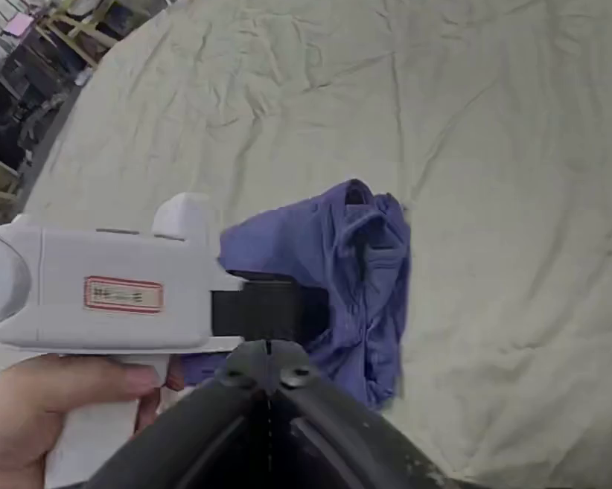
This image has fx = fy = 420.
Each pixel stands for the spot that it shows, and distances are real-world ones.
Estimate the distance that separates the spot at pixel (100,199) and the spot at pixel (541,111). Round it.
Around 28 inches.

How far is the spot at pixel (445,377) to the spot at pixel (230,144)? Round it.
My estimate is 16 inches.

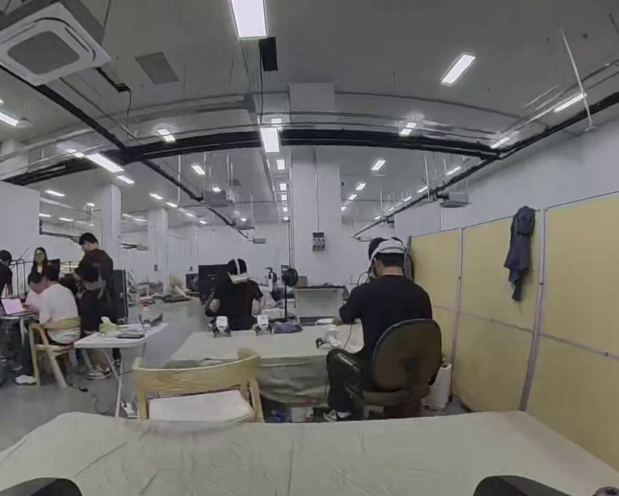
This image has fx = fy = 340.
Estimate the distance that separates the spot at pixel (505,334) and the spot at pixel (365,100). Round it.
Around 262 inches.

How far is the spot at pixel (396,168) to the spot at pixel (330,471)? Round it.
My estimate is 302 inches.

